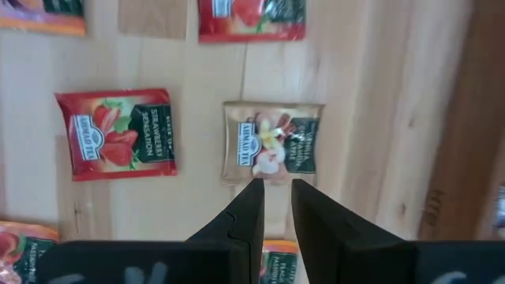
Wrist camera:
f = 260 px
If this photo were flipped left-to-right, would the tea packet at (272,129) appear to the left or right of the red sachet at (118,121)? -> Left.
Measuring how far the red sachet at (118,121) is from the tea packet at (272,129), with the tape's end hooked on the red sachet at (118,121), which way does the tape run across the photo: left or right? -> Right.
